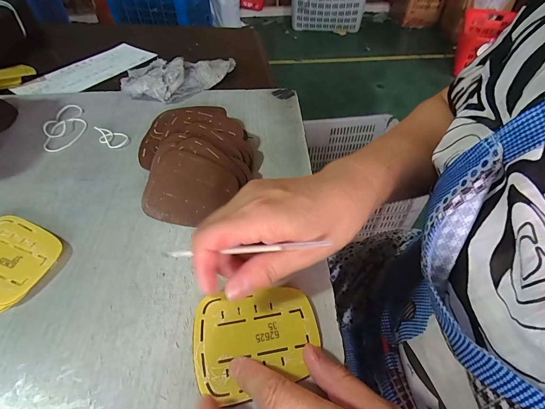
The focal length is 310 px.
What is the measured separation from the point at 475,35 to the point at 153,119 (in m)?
2.522

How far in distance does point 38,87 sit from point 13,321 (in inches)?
14.69

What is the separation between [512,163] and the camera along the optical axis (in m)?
0.180

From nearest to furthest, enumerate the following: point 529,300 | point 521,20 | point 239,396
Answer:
point 529,300, point 239,396, point 521,20

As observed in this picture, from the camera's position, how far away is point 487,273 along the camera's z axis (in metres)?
0.183

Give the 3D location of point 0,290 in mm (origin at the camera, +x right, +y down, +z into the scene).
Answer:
(-204, 64, 230)

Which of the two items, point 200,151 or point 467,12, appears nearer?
point 200,151

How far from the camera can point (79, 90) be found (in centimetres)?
44.6

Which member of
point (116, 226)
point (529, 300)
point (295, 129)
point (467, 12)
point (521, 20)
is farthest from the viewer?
point (467, 12)

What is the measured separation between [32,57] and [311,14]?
2317mm

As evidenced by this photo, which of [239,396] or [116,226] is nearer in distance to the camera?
[239,396]

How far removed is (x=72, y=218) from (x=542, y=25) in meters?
0.388

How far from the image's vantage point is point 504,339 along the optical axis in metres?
0.173

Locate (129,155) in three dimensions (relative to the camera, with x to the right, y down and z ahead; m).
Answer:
(-0.160, -0.055, 0.345)

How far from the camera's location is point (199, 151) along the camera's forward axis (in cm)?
30.6

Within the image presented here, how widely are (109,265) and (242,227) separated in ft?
0.432

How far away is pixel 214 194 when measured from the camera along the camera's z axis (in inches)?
11.34

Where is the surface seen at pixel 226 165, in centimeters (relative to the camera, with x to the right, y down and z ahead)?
(-4.5, -3.9, 30.4)

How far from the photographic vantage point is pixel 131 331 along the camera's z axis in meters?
0.216

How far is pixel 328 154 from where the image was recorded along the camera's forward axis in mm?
1330

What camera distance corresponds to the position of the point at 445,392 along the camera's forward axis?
0.222 meters

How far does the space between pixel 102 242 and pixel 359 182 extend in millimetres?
221
